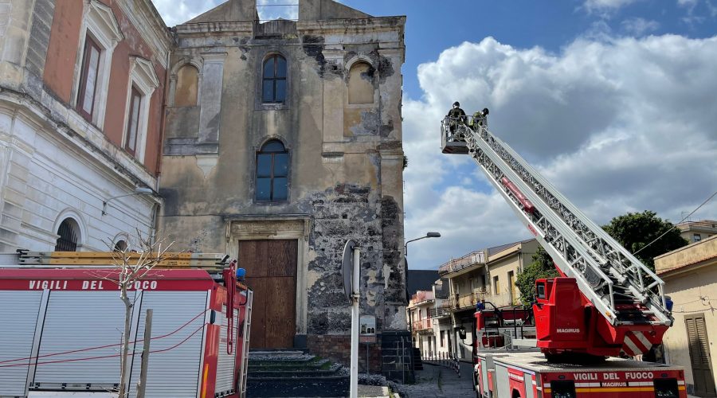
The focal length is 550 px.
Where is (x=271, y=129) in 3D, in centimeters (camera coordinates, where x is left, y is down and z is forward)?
(308, -246, 1941)

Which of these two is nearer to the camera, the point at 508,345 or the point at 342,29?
the point at 508,345

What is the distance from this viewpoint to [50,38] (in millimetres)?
12914

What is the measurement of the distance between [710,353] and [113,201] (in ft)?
55.2

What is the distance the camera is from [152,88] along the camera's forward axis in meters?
18.9

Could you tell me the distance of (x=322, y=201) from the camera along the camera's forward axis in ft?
61.4

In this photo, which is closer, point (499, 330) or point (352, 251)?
point (352, 251)

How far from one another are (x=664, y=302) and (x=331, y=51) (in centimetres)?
1500

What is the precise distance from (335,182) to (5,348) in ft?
38.8

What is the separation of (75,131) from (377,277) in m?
9.72

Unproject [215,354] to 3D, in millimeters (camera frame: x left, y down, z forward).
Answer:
(2198, 2394, 8461)

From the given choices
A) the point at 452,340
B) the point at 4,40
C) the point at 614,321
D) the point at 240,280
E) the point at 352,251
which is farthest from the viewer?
the point at 452,340

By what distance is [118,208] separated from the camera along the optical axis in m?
16.1

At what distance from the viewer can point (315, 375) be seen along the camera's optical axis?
15359 millimetres

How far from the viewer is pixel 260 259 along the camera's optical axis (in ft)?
60.5

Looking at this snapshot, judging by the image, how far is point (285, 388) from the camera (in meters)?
14.1

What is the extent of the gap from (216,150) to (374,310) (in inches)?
306

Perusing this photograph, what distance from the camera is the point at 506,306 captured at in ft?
124

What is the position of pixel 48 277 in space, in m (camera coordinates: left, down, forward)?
(4.81, 1.22, 8.55)

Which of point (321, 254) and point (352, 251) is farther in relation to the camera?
point (321, 254)

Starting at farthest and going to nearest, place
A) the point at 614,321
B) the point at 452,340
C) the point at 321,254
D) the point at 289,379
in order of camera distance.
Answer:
the point at 452,340
the point at 321,254
the point at 289,379
the point at 614,321

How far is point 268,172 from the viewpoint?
63.1 feet

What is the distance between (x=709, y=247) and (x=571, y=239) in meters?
7.44
